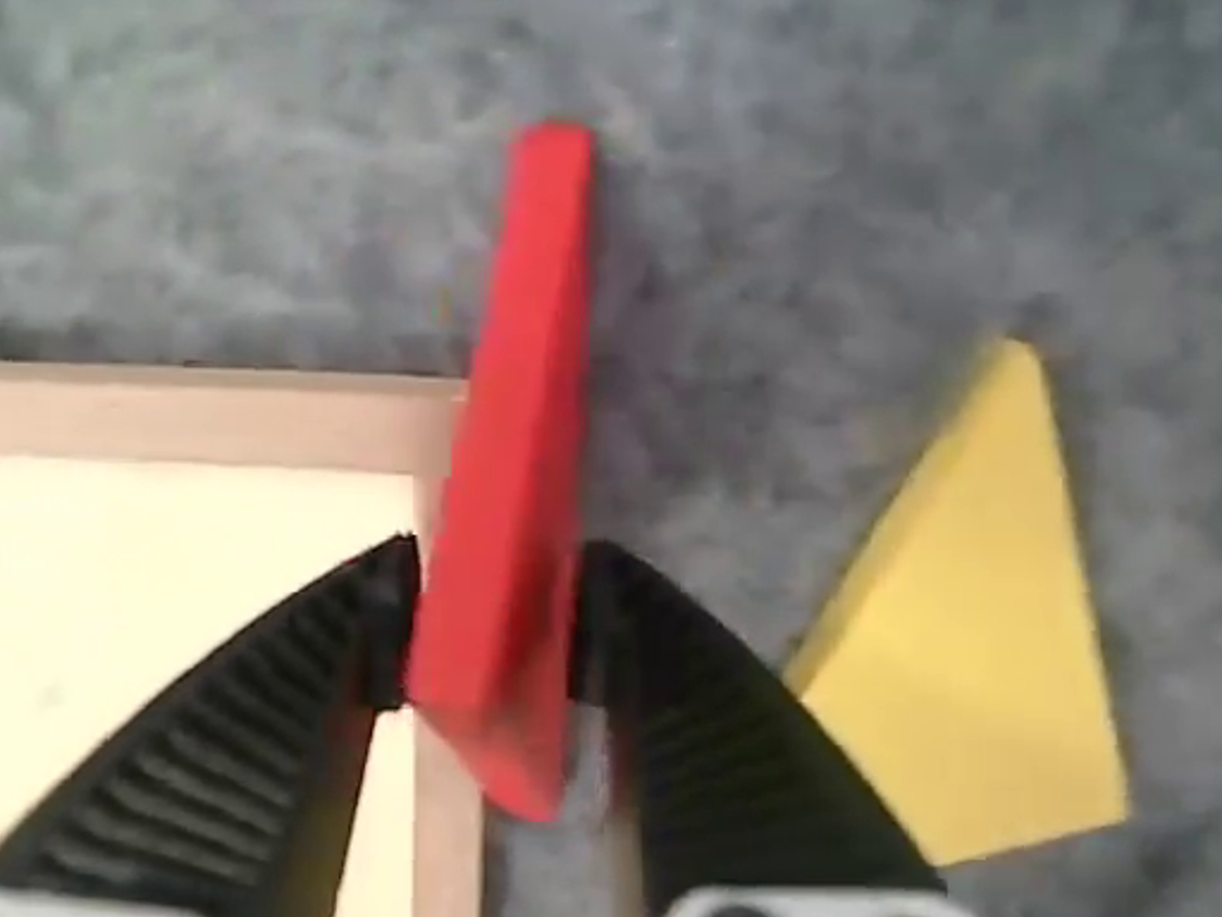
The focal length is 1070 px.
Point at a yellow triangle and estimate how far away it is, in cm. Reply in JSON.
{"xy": [953, 669], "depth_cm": 14.2}
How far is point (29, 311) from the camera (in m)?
0.14
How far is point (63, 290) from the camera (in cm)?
13.5
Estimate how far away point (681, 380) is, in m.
0.14
